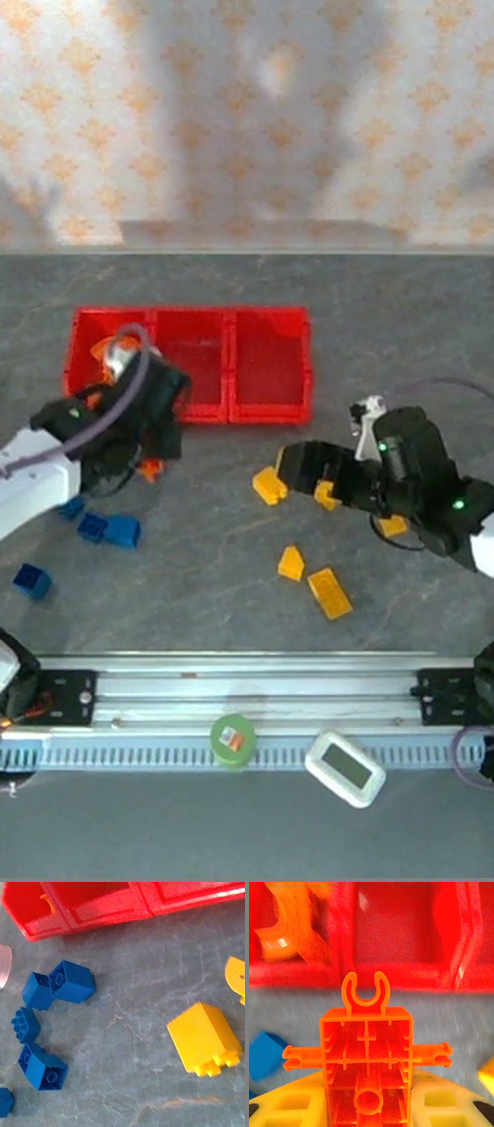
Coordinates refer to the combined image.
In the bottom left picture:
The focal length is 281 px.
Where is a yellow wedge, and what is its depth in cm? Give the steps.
Position in the image: (205, 1037)
Opposite edges: (187, 1009), (221, 1071)
Size in pixels = √((221 - 187)² + (1071 - 1009)²) = 71 px
Physical size ≈ 5.1 cm
Distance = focal length · physical size / size in pixels = 281 · 5.1 / 71 = 20.2 cm
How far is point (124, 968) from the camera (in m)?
0.299
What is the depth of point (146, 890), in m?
0.227
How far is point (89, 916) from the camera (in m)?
0.302
